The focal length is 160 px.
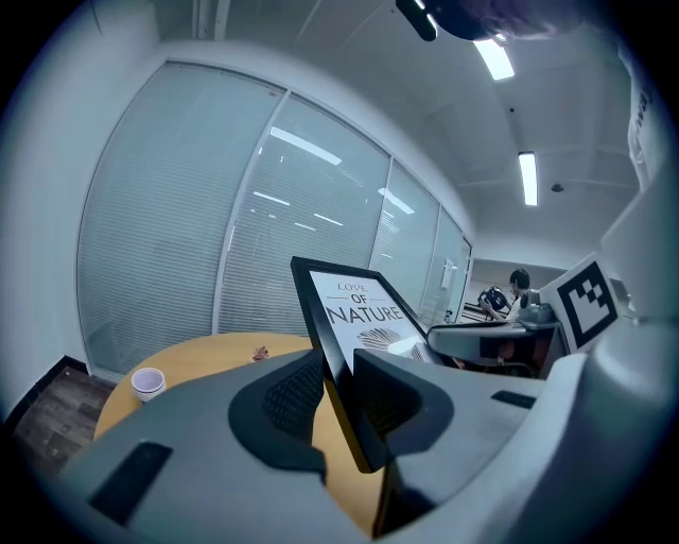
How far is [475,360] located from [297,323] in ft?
3.86

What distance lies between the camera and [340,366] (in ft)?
0.34

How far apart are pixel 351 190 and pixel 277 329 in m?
1.22

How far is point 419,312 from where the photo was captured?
6.741ft

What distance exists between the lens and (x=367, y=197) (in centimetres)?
131.5

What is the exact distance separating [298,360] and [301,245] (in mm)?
1057

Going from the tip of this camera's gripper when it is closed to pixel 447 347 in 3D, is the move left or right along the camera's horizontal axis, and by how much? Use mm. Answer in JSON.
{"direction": "right", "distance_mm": 97}

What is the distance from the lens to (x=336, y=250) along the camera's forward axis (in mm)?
1239

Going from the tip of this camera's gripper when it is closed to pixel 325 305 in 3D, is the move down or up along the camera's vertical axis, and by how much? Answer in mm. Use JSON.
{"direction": "up", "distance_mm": 25}

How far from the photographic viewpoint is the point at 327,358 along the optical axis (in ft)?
0.35

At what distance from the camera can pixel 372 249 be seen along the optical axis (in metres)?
1.43

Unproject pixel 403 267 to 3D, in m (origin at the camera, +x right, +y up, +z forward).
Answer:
(0.720, 0.066, 1.703)

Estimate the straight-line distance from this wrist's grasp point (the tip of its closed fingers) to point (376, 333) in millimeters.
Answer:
36

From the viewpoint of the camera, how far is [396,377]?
6.5 centimetres

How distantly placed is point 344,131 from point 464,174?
2.75m

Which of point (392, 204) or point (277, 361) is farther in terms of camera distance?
point (392, 204)

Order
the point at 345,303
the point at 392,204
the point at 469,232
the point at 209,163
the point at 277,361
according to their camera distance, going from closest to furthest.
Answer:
the point at 277,361 < the point at 345,303 < the point at 209,163 < the point at 392,204 < the point at 469,232

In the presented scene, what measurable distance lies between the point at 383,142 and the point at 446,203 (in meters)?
1.47

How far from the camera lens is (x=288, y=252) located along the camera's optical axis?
1.05 meters

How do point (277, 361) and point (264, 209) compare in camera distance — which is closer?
point (277, 361)

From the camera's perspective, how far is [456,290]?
9.287 ft

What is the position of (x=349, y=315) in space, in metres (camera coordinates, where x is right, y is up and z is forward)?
(0.010, -0.037, 0.139)

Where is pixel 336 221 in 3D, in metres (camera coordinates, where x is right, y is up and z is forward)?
(-0.014, 0.398, 1.200)

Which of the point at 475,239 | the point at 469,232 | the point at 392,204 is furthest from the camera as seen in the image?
the point at 475,239

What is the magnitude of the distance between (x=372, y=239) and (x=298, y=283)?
135.3 centimetres

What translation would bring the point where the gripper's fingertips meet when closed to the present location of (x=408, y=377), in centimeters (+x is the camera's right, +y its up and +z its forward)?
(2.5, 0.5, -4.7)

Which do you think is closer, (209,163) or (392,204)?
(209,163)
